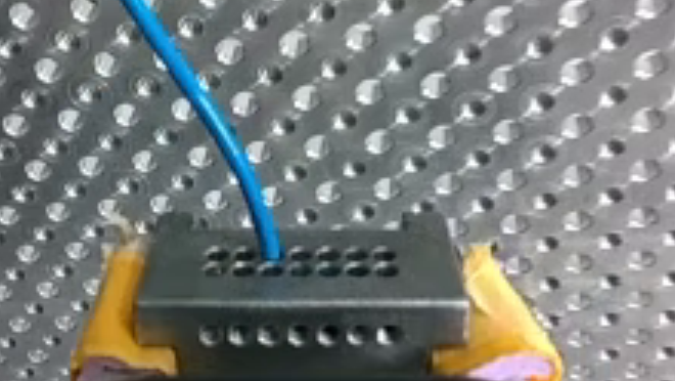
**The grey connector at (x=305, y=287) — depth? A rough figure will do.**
12 centimetres, roughly.

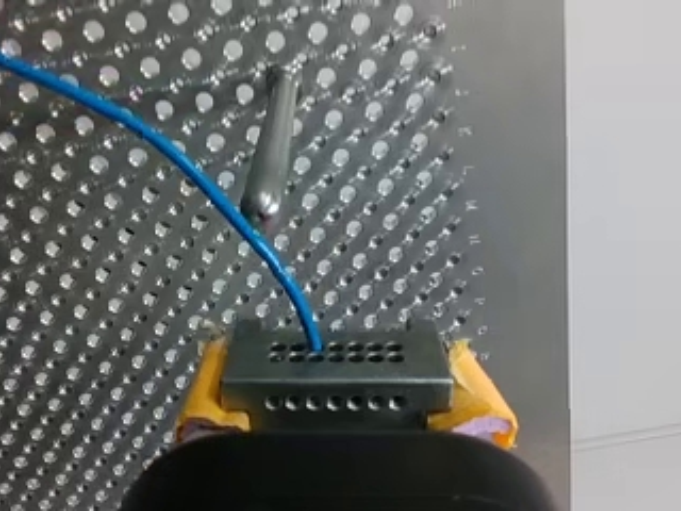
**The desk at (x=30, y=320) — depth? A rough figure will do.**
36 centimetres, roughly.

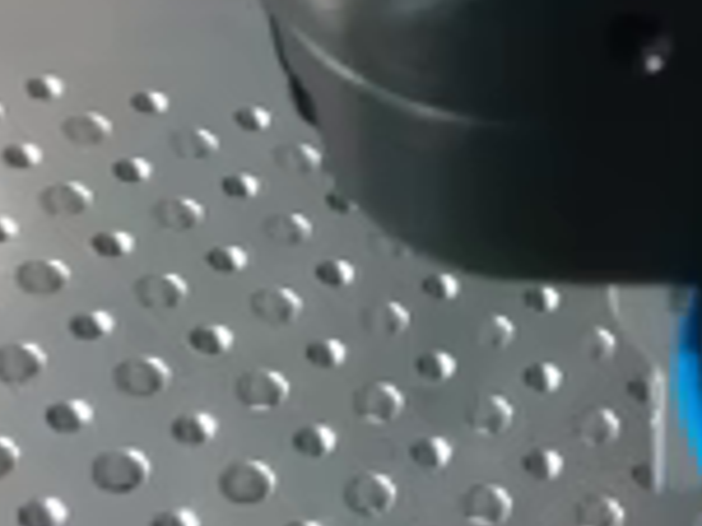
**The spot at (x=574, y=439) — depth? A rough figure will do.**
25 centimetres, roughly.

